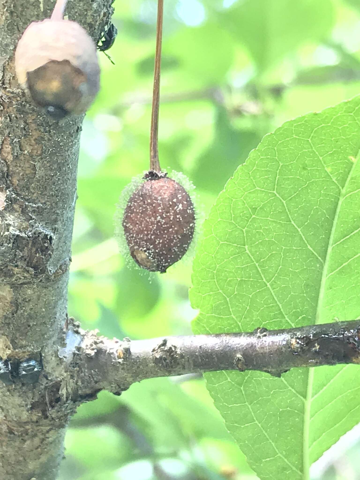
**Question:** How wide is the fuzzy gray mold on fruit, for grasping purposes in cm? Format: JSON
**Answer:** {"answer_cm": 0.9}

